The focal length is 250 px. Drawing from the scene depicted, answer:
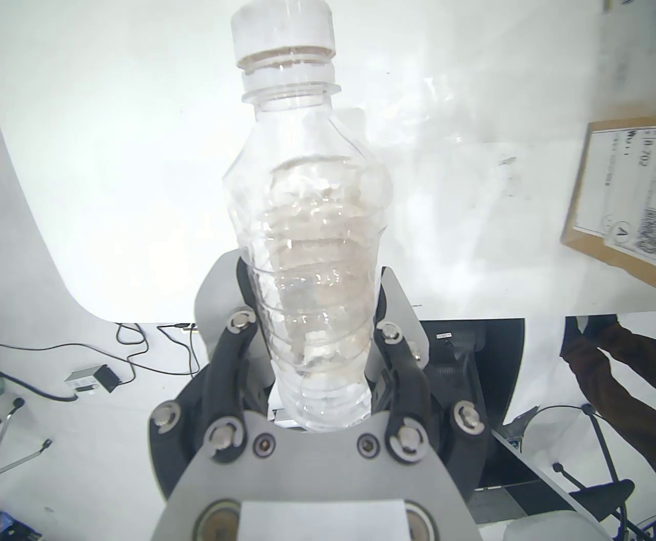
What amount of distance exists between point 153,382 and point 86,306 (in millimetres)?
1195

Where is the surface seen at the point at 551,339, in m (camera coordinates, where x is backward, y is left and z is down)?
(-0.594, -0.602, 0.168)

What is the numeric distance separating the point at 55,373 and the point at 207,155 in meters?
1.717

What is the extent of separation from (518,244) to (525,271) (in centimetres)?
3.1

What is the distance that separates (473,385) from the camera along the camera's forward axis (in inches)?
26.35

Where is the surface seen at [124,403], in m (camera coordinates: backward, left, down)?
(-1.252, 1.044, 0.695)

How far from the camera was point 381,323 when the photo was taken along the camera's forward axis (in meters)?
0.096

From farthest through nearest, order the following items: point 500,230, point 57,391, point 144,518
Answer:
point 144,518
point 57,391
point 500,230

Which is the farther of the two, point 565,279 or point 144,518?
point 144,518

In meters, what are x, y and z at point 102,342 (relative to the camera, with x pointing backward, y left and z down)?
(-1.071, 0.991, 0.310)

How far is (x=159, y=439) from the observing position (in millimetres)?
64

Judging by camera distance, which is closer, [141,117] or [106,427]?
[141,117]

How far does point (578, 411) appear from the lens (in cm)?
121.3

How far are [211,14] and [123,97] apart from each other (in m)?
0.090

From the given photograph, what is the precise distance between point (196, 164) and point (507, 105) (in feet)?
0.789

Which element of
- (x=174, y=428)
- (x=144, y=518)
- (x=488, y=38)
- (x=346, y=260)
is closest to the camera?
(x=174, y=428)

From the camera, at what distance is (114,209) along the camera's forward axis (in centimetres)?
21.2

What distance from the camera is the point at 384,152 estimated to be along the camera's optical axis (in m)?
0.184

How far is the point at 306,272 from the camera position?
0.305ft

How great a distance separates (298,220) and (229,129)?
5.80 inches

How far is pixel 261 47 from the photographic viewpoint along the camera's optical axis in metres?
0.072

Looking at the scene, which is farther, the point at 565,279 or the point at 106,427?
the point at 106,427

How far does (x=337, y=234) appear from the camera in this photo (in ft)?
0.294
